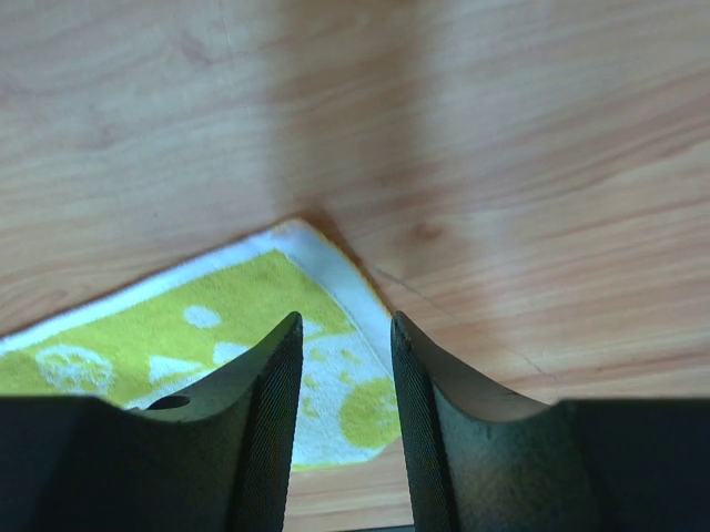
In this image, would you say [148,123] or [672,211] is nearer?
[148,123]

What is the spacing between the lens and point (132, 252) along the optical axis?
0.14 meters

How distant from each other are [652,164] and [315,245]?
10.2 centimetres

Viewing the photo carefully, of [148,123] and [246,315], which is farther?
[246,315]

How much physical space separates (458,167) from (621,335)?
0.393 ft

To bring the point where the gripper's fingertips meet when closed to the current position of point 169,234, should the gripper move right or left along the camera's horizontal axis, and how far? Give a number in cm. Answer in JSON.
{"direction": "left", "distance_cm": 5.7}

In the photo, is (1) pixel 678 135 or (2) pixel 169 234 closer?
(1) pixel 678 135

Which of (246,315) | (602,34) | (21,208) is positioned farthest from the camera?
(246,315)

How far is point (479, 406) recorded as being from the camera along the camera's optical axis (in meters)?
0.07

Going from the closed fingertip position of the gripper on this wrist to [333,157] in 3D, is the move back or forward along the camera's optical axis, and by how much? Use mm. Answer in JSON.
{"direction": "back", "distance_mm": 30}

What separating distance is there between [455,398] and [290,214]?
0.08 meters

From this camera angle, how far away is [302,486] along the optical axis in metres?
0.32

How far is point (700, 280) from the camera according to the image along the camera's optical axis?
157 millimetres

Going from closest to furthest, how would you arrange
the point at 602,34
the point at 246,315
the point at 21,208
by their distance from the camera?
the point at 602,34 → the point at 21,208 → the point at 246,315

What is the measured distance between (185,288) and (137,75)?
0.08 meters

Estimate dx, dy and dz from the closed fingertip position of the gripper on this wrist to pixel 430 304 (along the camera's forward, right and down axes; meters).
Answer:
(0.016, 0.032, -0.005)

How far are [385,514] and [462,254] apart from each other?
33.1 centimetres

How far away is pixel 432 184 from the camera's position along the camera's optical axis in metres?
0.12

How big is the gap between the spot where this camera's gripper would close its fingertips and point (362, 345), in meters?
0.04

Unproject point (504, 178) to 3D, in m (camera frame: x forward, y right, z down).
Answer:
(0.124, 0.045, -0.025)

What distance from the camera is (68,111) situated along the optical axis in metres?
0.11

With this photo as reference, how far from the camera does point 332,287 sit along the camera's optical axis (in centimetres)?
15.5

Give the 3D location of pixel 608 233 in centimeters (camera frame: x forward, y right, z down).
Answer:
(14.0, 8.5, -1.0)

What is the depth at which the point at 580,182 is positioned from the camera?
12.5cm

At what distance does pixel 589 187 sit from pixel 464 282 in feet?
0.17

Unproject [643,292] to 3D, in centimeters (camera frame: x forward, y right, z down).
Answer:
(16.1, 11.1, 1.1)

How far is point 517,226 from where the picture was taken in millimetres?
137
